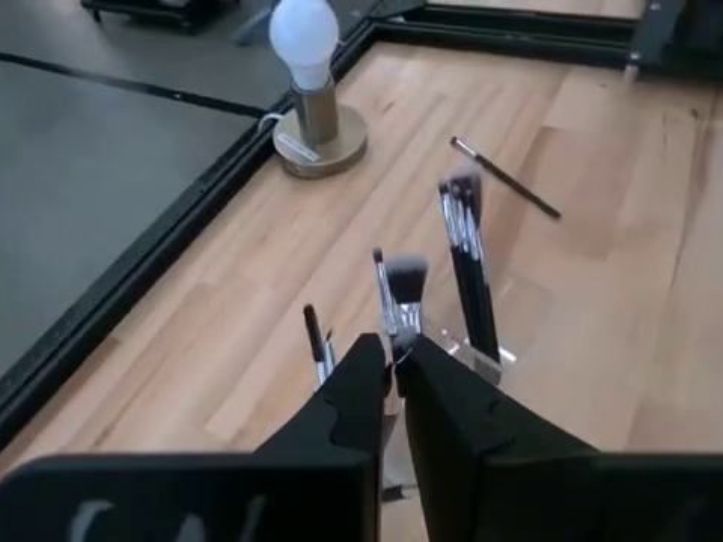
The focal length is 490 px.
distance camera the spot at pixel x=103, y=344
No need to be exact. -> 40 cm
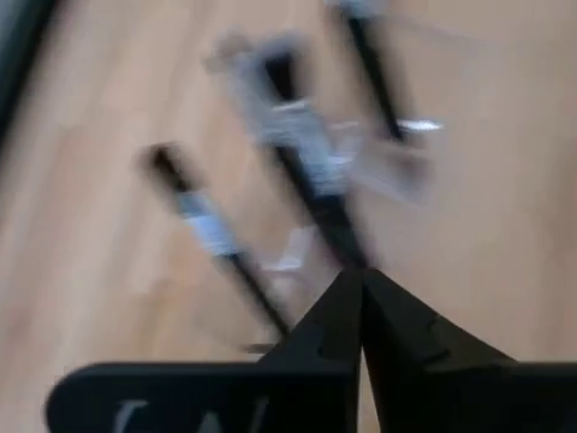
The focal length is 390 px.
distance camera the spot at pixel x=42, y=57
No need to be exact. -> 33 cm
